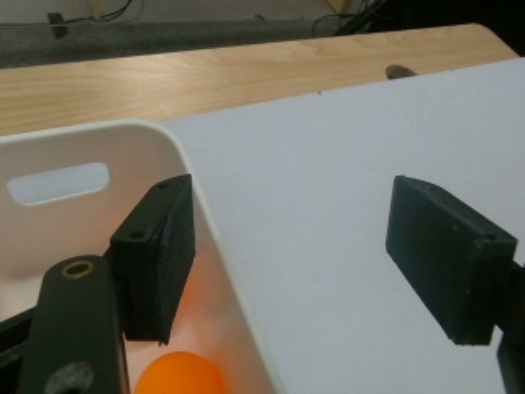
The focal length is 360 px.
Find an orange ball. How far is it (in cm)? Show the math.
Position in the image: (179, 373)
Edges: (143, 372), (217, 372)
Span in the image = 217 - 143 = 74 px
Actual span ~ 3.4 cm
Depth = focal length * actual span / span in the image = 360 * 3.4 / 74 = 16.5 cm
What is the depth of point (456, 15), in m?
1.115
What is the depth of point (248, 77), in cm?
36.4
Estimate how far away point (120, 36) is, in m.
1.362
